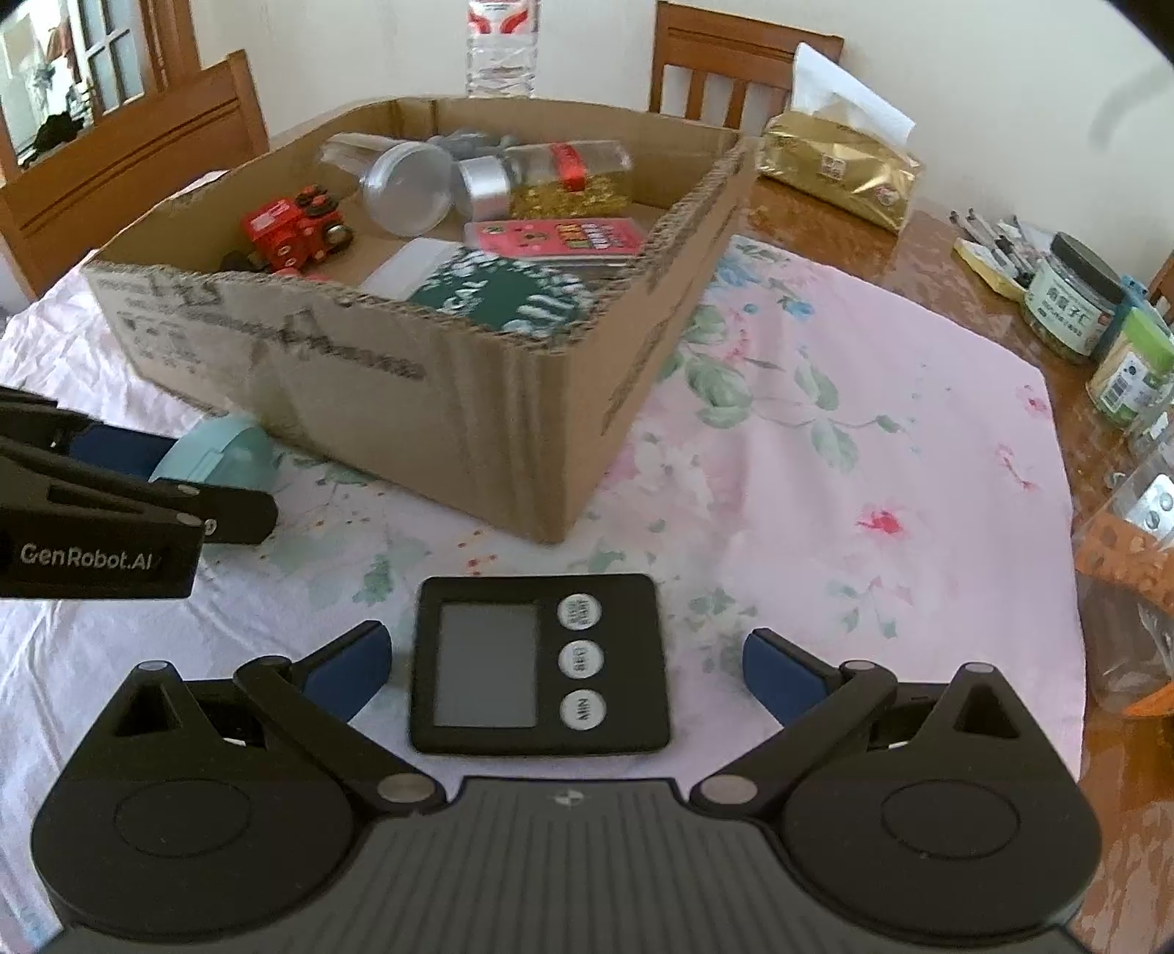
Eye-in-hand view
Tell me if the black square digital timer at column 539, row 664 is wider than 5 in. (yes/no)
No

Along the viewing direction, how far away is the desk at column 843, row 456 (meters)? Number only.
0.194

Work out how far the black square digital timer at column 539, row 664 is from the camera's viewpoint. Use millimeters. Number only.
139

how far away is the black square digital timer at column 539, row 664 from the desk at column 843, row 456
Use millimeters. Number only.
141

